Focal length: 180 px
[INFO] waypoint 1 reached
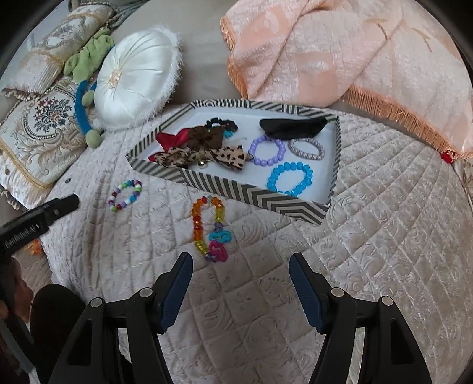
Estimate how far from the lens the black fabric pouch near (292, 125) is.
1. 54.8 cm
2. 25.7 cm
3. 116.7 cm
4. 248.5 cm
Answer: 2
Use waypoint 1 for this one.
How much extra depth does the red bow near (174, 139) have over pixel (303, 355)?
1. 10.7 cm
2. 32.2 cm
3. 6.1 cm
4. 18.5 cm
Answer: 4
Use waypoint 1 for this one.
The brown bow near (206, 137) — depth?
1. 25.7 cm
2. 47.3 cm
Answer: 1
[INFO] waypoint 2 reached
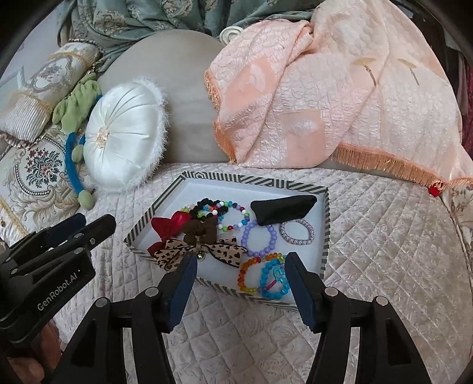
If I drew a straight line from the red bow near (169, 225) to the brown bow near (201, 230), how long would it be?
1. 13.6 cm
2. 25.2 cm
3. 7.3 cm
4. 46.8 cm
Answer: 3
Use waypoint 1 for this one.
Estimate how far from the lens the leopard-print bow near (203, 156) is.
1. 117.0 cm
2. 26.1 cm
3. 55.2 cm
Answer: 2
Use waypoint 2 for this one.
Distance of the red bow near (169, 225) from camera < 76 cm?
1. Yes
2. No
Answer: 1
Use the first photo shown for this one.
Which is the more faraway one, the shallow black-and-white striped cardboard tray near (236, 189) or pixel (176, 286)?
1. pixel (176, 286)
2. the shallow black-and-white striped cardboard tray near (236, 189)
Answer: 2
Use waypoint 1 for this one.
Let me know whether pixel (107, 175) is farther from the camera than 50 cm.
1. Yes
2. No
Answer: 2
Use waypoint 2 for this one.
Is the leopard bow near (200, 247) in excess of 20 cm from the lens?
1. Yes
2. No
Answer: 1
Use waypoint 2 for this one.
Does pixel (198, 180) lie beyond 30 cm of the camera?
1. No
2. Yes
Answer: 2
